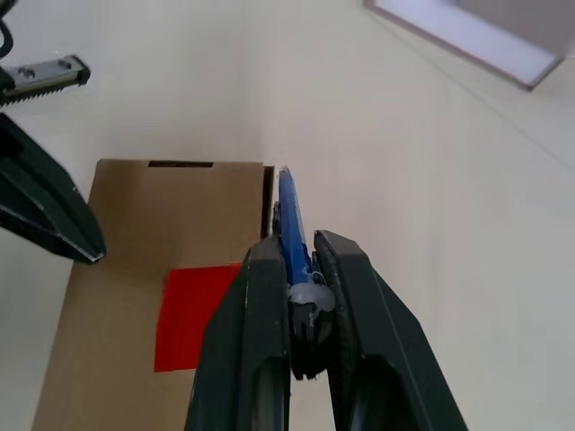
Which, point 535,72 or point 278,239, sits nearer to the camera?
point 278,239

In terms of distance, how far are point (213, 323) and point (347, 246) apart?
0.117 feet

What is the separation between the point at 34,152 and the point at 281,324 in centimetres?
13.7

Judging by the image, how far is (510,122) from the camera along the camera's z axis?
0.289 m

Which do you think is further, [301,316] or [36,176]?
[36,176]

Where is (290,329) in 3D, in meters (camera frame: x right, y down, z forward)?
(0.001, 0.021, 0.065)

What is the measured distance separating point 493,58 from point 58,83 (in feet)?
1.085

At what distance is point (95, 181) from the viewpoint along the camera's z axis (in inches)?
6.65

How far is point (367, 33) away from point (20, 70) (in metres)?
0.277

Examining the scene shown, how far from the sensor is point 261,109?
0.290 m

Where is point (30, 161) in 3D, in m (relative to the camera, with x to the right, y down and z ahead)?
(-0.099, -0.021, 0.138)

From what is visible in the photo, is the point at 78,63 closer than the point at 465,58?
Yes

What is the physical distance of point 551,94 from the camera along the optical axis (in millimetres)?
298

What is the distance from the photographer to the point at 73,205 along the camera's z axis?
0.140 metres

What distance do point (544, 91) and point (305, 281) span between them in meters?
0.336

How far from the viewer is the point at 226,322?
0.062 metres

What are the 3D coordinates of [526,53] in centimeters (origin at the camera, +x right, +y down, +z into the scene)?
(20.1, -13.4, 28.8)

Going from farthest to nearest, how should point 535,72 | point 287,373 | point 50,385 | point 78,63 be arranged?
point 535,72 → point 78,63 → point 50,385 → point 287,373

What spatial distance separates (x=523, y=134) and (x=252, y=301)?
309 mm

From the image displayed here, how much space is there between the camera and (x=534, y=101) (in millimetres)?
295

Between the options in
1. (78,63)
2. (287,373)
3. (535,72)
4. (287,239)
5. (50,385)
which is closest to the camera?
(287,373)

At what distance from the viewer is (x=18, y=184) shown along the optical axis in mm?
129

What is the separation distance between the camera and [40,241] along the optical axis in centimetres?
13.3
